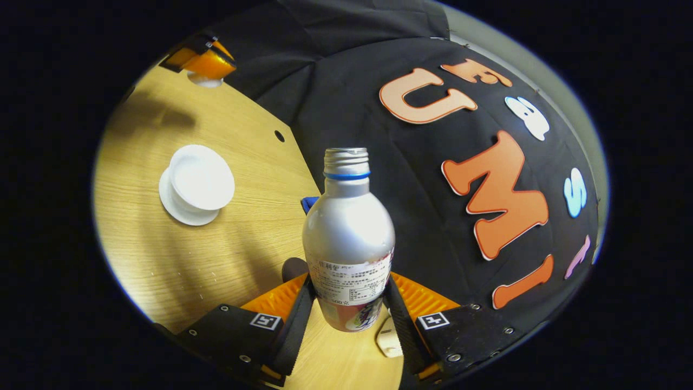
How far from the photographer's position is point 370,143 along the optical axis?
1.622 feet

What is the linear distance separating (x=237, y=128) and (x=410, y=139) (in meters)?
0.451

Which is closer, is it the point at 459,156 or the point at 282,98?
the point at 459,156

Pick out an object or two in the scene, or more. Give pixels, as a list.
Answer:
- silver water bottle (347, 233)
- teacup (202, 177)

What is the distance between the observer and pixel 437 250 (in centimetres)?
40.3

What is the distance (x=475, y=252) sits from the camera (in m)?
0.358

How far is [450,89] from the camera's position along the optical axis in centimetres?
37.8

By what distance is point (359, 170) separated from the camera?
8.2cm

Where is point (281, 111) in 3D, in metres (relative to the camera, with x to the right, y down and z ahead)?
(-0.262, -0.388, 0.555)

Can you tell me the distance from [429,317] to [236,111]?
54.9 cm

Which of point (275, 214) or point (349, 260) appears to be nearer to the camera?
point (349, 260)

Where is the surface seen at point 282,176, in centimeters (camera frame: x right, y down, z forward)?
(-16.7, -6.6, 40.5)

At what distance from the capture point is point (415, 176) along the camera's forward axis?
1.408ft

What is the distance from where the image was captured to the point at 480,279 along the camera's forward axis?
336 millimetres

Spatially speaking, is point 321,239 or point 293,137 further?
point 293,137

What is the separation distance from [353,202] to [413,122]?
0.464 metres

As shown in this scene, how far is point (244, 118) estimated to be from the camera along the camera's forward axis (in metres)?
0.359

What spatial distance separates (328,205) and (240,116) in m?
0.452
